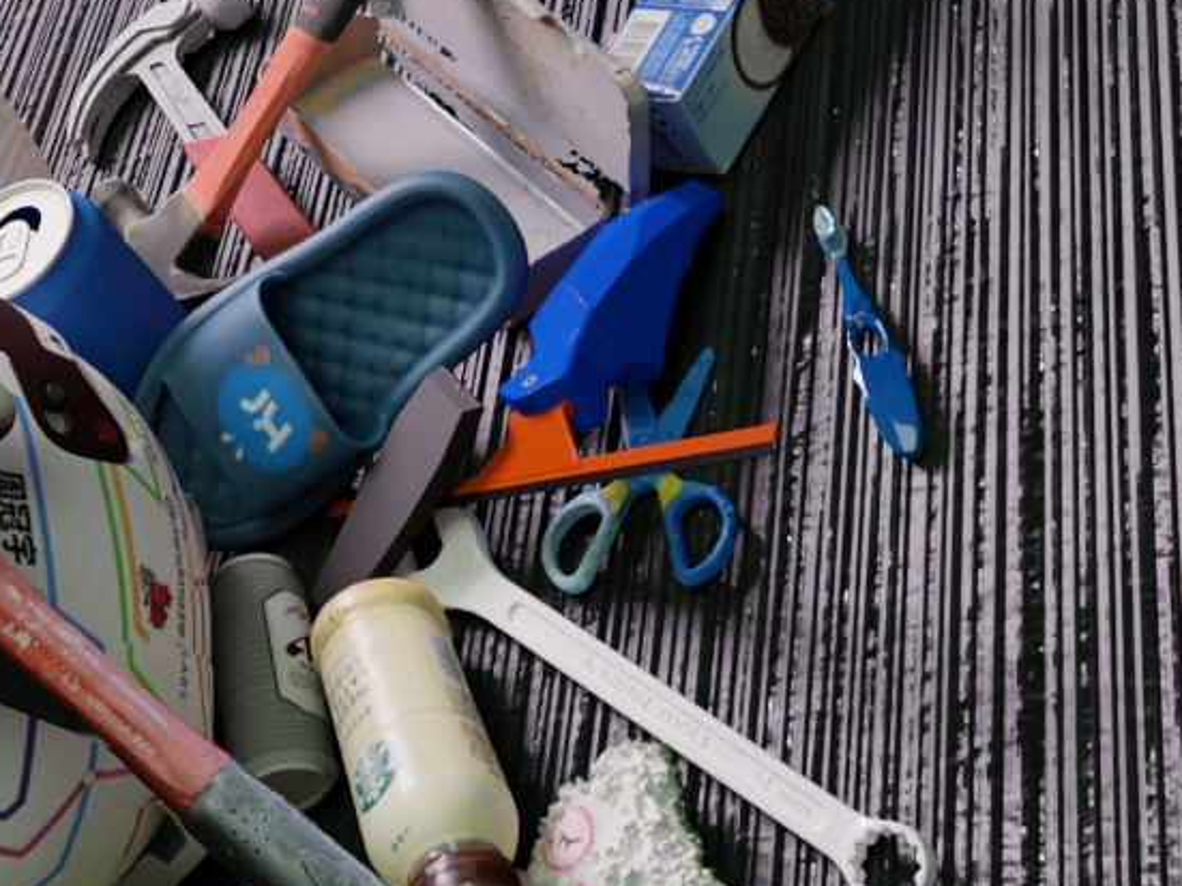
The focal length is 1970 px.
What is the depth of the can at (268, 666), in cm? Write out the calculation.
Edge pixels: (251, 553), (298, 808)
Actual span ≈ 10.8 cm
Span in the image = √((298 − 251)² + (808 − 553)²) = 259 px
Distance from the camera = focal length × actual span / span in the image = 1970 × 10.8 / 259 = 82.1 cm
